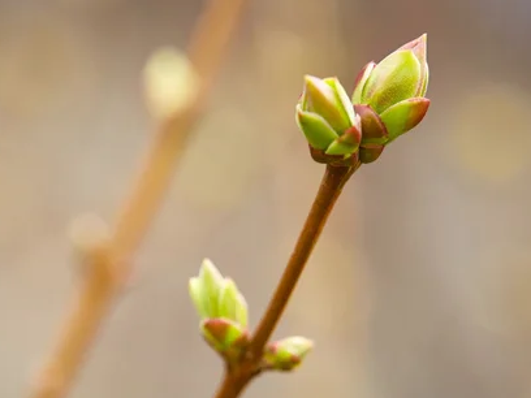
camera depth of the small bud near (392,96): 0.13m.
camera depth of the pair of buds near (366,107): 0.13m.
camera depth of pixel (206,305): 0.15m.
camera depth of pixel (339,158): 0.13m.
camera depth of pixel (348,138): 0.13m.
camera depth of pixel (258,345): 0.14m.
